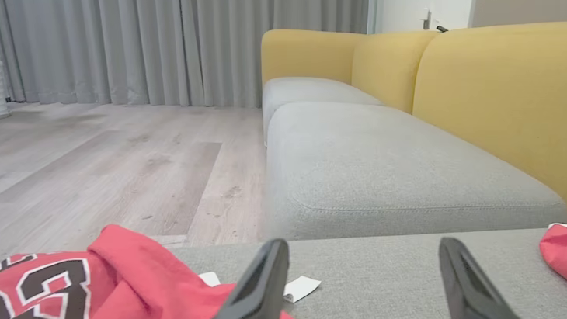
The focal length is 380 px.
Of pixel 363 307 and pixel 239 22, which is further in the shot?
pixel 239 22

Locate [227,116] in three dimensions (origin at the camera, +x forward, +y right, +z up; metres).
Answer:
(3.189, -0.411, 0.327)

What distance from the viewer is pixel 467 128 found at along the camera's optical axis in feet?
3.722

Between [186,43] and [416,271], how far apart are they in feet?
11.510

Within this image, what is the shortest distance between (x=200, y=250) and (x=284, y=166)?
0.432 m

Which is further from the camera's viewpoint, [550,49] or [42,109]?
[42,109]

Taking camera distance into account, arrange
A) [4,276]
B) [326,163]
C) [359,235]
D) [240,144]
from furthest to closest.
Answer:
[240,144], [326,163], [359,235], [4,276]

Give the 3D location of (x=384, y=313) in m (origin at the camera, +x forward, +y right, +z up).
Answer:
(0.267, 0.075, -0.116)

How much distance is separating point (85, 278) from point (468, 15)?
193.1cm

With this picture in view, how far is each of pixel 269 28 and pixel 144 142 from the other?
1.707 m

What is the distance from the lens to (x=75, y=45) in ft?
11.507

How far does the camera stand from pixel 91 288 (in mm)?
256

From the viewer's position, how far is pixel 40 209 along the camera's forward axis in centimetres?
144.5

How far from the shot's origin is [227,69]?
361.8 centimetres

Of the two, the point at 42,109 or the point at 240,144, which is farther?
the point at 42,109

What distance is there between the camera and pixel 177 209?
1435 mm

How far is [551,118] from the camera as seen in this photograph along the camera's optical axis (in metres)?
0.768

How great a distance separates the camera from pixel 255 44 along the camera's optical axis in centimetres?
357.8

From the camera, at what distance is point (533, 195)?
0.642 metres

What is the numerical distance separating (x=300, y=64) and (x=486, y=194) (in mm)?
2396

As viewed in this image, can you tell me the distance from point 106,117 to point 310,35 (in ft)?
5.111

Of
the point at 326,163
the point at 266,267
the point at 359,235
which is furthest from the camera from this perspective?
the point at 326,163

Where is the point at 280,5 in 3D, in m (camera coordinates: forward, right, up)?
(3.508, -0.004, 1.298)
